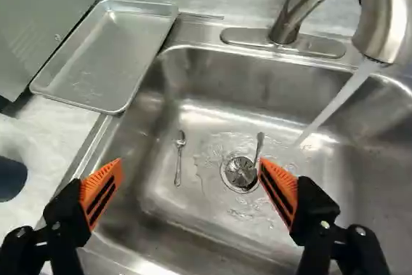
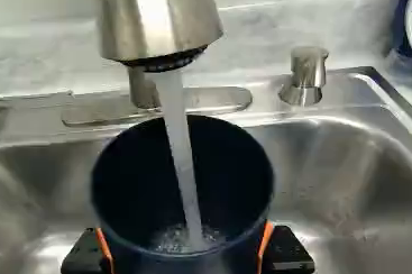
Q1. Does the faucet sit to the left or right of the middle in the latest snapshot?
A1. right

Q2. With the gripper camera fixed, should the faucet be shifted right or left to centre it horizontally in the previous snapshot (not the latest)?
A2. left

